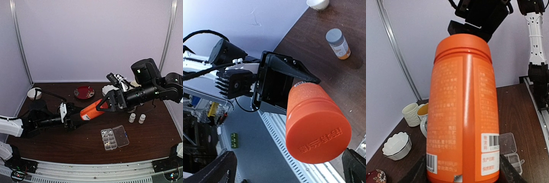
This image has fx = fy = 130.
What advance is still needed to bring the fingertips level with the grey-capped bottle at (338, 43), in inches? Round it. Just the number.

12

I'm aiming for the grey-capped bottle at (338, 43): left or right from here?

right

